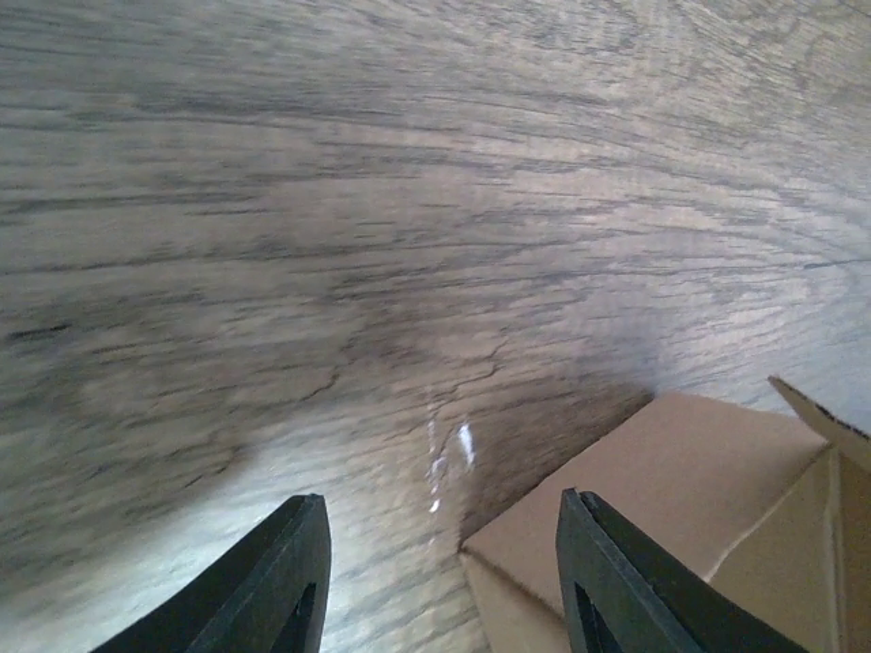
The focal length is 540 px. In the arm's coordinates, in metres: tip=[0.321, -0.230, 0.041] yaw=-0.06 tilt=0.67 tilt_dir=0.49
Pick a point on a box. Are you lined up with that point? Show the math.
Box: at (754, 497)
Where the gripper would land if it went straight down: (361, 469)
Gap right in the picture ≈ 0.077 m
Gap up in the picture ≈ -0.007 m
Picture right, in the arm's axes = (cos(yaw), sin(yaw)) = (cos(-0.06), sin(-0.06)) = (0.998, -0.060)
Picture up, in the arm's axes = (-sin(yaw), cos(yaw)) = (0.060, 0.998)
Move = gap right × picture right + gap up × picture up = 0.077 × (0.998, -0.060) + (-0.007) × (0.060, 0.998) = (0.076, -0.012) m
Goal = tip + move = (0.321, -0.230) + (0.076, -0.012) = (0.397, -0.242) m
Length of the move = √(0.076² + (-0.012)²) = 0.077 m
Lined up (within 0.02 m)? 0.077 ≥ 0.02, so no
